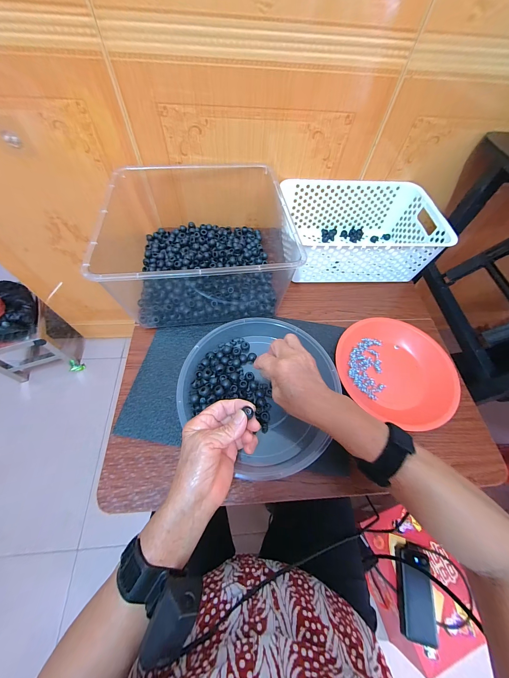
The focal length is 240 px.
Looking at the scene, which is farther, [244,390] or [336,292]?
[336,292]

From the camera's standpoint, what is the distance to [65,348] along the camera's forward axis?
38.74 inches

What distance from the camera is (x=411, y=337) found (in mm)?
445

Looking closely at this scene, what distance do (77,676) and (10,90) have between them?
28.68 inches

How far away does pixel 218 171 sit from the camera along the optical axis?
50.3cm

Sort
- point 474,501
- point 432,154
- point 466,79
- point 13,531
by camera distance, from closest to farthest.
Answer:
point 474,501, point 466,79, point 432,154, point 13,531

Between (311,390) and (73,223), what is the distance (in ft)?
2.185

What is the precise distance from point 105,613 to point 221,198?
26.17 inches

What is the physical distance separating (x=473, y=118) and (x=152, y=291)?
0.666 metres

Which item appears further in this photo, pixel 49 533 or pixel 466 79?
pixel 49 533

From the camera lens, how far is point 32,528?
2.980ft

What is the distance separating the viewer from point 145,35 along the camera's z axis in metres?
0.341

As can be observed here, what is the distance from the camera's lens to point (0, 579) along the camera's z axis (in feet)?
2.756

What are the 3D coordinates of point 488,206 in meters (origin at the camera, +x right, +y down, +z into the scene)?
(0.592, -0.336, 0.616)

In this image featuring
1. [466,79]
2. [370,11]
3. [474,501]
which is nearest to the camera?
[474,501]

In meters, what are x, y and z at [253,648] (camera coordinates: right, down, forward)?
(-0.001, 0.291, 0.229)

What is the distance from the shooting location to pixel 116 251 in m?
0.591

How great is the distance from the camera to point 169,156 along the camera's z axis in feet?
1.538

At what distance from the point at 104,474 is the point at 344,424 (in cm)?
32.2

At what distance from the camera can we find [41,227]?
0.591 metres

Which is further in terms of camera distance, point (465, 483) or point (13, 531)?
point (13, 531)

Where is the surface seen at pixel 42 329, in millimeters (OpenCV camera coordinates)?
(-725, -32, 833)

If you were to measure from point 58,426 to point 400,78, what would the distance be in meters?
1.414
